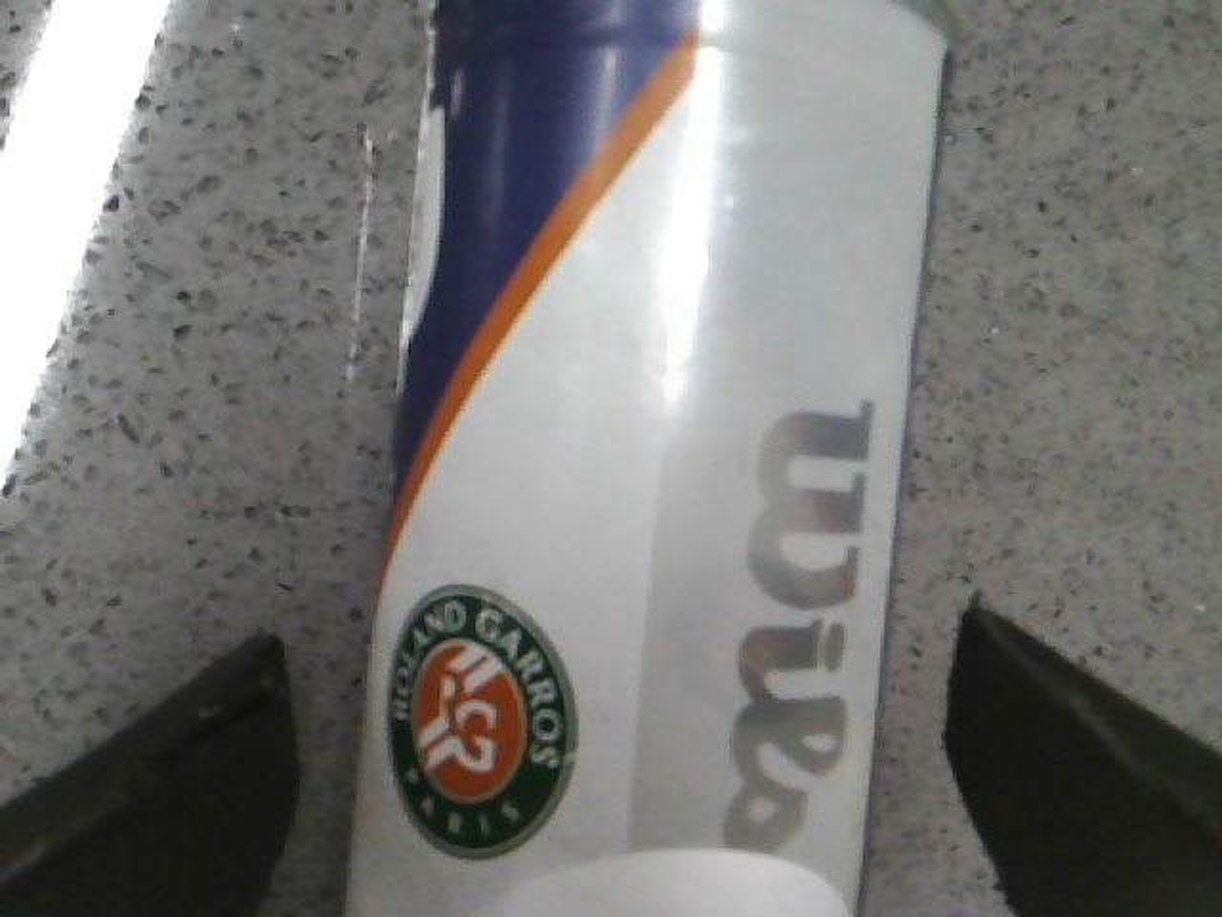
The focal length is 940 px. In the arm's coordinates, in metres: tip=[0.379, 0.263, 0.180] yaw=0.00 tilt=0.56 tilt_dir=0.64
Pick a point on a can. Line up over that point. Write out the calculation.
Can: pixel (669, 237)
Going straight down, the gripper lands at: (629, 694)
Offset right in the image ≈ -0.003 m
Offset up in the image ≈ 0.053 m
Image right, in the arm's axes = (cos(yaw), sin(yaw)) = (cos(0.00), sin(0.00)) = (1.000, 0.000)
Image up, in the arm's axes = (-sin(yaw), cos(yaw)) = (0.000, 1.000)
Move = offset right * image right + offset up * image up = -0.003 * (1.000, 0.000) + 0.053 * (0.000, 1.000) = (-0.003, 0.053) m
Target = tip + move = (0.379, 0.263) + (-0.003, 0.053) = (0.376, 0.316) m
Length of the move = sqrt((-0.003)^2 + 0.053^2) = 0.053 m
Lined up before moving (within 0.02 m)? 0.053 >= 0.02, so no
